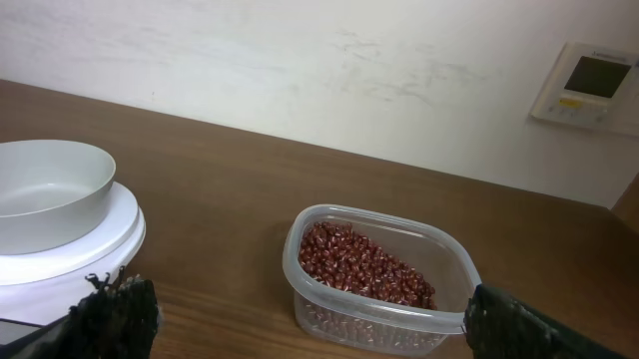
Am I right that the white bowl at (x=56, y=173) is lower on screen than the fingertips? no
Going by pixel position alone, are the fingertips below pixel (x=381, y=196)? yes
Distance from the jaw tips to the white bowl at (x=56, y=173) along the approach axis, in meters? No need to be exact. roughly 0.21 meters
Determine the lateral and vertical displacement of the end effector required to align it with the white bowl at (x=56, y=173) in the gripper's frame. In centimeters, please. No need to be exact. 25 centimeters left, 5 centimeters down
